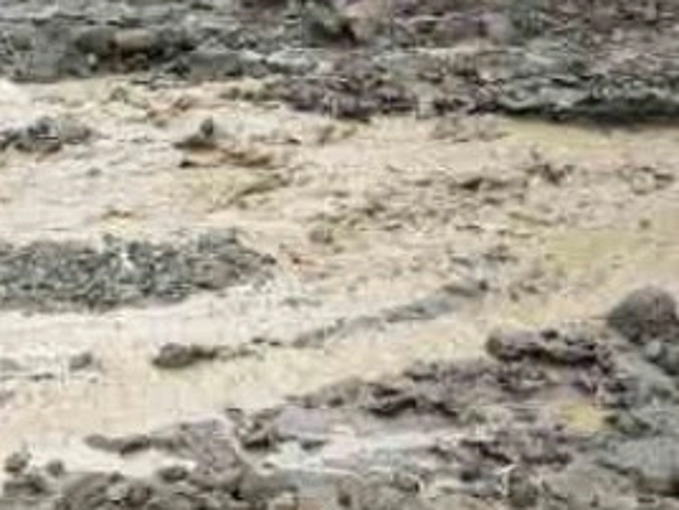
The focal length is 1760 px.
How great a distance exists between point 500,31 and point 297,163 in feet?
6.82

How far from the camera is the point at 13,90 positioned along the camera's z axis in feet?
29.9

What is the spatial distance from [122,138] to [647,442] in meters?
3.59

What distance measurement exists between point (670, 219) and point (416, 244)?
3.72 ft

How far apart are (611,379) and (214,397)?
1.35 metres

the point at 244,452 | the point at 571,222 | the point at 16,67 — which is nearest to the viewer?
the point at 244,452

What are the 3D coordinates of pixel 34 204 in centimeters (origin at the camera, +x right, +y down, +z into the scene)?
(-133, -22, 763)

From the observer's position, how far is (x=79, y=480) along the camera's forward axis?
17.3 ft

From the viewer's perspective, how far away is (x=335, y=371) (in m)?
6.24

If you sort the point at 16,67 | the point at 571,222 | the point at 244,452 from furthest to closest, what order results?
the point at 16,67
the point at 571,222
the point at 244,452

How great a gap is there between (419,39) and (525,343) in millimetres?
3766

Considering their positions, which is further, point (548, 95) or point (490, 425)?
point (548, 95)

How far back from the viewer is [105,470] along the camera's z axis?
5.45m

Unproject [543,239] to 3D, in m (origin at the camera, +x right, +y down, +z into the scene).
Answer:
(0.83, -0.06, 7.37)

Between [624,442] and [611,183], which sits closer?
[624,442]

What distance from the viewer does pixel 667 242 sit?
24.2 feet

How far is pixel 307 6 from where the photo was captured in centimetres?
1042

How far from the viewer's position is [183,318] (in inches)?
260

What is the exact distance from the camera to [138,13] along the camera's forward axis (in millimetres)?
10363

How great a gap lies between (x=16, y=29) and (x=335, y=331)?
420 centimetres

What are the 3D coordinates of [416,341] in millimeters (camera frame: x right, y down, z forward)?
(277, 312, 6479)

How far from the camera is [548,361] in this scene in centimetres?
624
